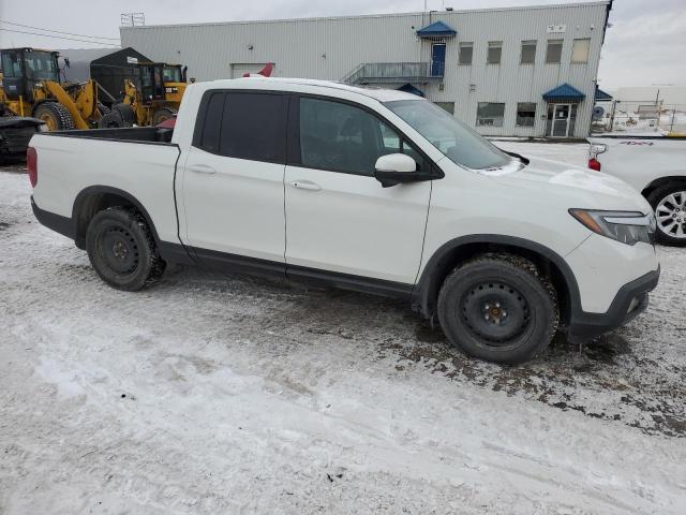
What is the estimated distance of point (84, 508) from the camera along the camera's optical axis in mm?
2336

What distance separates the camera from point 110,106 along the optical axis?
21.5 m

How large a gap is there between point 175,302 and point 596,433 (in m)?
3.52

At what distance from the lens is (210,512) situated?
7.63 ft

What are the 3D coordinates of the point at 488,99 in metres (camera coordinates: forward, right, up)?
(33.94, 9.63, 10.48)

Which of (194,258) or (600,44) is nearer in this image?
(194,258)

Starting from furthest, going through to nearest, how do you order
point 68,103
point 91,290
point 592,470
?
point 68,103, point 91,290, point 592,470

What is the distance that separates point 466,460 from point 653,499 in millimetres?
868

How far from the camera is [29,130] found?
1236cm

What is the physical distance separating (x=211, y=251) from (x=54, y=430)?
73.6 inches

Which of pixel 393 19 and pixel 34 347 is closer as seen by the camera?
pixel 34 347

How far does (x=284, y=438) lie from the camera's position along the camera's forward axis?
2.83 m

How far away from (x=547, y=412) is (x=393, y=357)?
110cm

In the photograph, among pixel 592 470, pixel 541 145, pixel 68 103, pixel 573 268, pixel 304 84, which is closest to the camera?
pixel 592 470

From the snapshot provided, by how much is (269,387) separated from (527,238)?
1937 millimetres

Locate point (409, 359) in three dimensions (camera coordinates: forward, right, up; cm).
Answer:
(372, 49, -74)

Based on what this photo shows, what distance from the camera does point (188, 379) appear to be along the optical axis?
3.39 metres

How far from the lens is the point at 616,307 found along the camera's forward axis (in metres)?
3.27

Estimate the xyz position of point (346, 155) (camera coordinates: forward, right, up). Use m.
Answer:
(3.79, 0.03, 0.76)

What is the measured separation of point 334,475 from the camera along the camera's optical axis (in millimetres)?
2566

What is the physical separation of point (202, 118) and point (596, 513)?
3.83m

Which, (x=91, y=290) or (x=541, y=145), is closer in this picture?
(x=91, y=290)

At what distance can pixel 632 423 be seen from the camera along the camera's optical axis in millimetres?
3000
